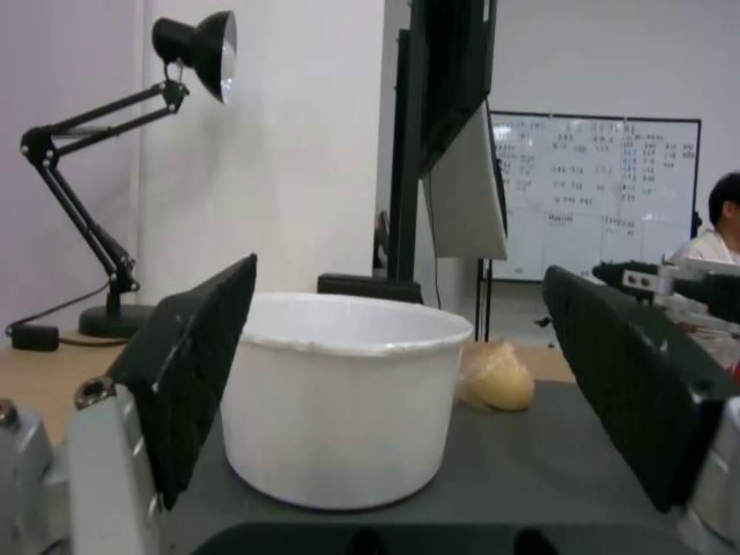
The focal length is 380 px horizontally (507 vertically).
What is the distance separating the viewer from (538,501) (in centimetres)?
28.7

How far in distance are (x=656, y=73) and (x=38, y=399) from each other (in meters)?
3.73

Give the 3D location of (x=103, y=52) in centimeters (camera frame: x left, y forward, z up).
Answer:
(58.1, 80.9, 36.8)

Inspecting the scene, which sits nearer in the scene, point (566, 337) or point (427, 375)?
point (566, 337)

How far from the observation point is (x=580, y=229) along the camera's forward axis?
2.85m

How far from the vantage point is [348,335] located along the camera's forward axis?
440 mm

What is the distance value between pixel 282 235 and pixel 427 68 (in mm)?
534

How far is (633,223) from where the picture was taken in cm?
285.5

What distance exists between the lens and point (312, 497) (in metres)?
0.26

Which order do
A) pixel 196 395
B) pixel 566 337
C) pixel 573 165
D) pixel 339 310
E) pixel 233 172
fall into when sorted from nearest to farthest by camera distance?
pixel 196 395 < pixel 566 337 < pixel 339 310 < pixel 233 172 < pixel 573 165

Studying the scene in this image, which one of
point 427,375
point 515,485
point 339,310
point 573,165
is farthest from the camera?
point 573,165

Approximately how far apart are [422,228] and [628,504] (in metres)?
2.69

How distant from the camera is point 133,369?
0.260 feet

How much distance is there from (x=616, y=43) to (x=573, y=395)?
3.16 meters

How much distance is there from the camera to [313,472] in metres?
0.25

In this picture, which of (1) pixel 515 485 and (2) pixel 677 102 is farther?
(2) pixel 677 102

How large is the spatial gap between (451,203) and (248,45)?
1.35m

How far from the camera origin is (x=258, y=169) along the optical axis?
0.85m

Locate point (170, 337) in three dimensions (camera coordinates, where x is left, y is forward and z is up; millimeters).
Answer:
(47, 87, -11)

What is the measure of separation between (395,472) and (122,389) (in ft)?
0.71

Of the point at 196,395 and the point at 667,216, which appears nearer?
the point at 196,395

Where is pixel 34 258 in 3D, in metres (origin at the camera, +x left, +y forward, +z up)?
(0.741, 0.817, 0.029)

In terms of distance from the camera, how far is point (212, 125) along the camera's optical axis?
0.85 m
